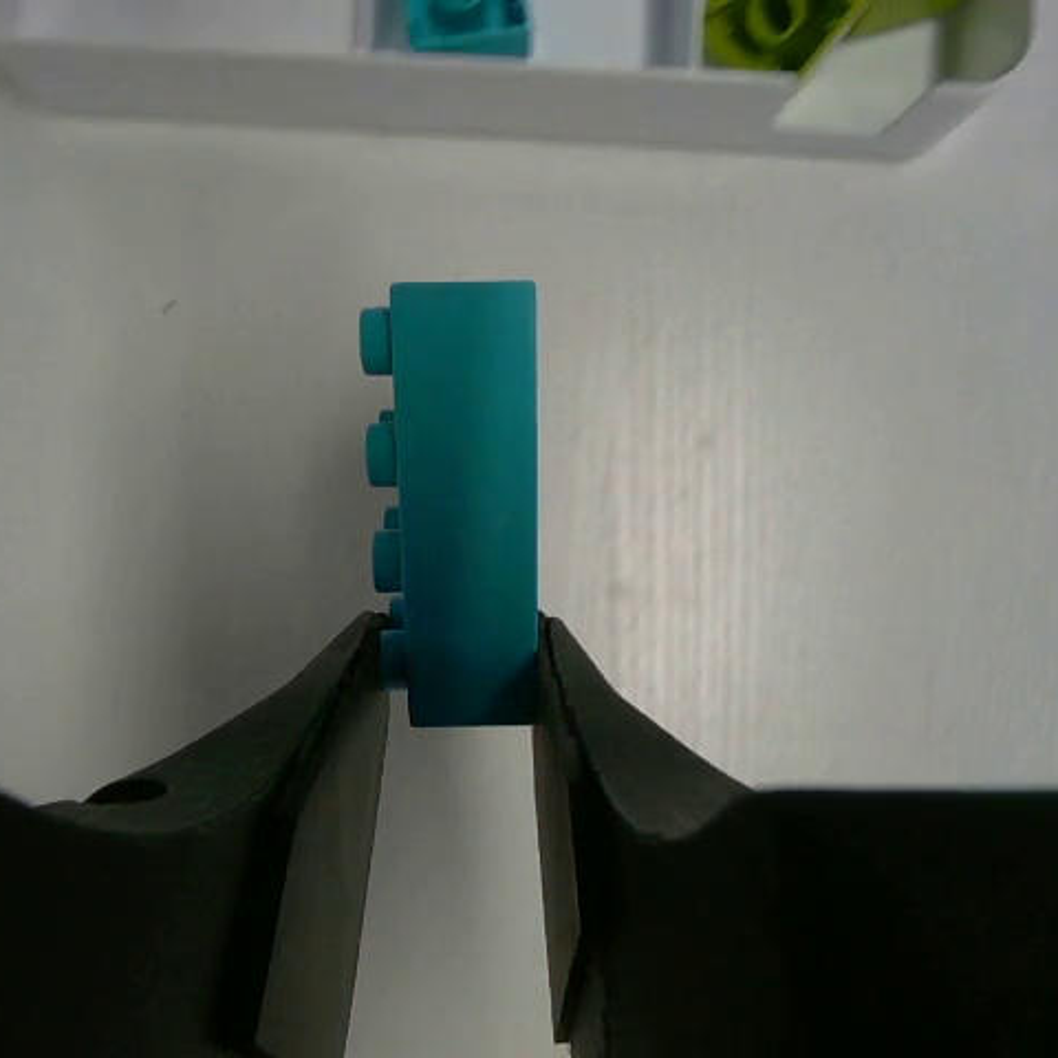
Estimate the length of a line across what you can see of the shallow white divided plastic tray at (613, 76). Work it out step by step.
True span ≈ 26.5 cm
Edges: (7, 80), (997, 80)
Apparent span = 997 − 7 = 990 px
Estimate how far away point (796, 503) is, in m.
0.239
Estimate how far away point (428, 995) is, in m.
0.240
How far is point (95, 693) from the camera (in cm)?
23.9
